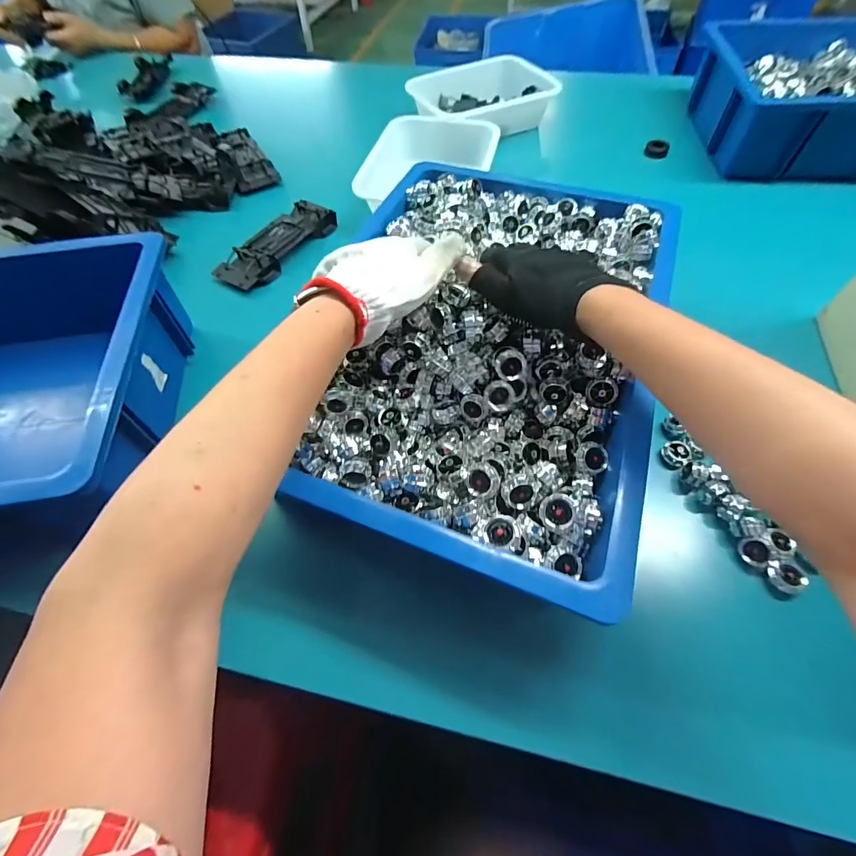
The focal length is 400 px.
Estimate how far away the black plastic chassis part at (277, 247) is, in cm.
59.8
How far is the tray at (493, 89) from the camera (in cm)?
80.1
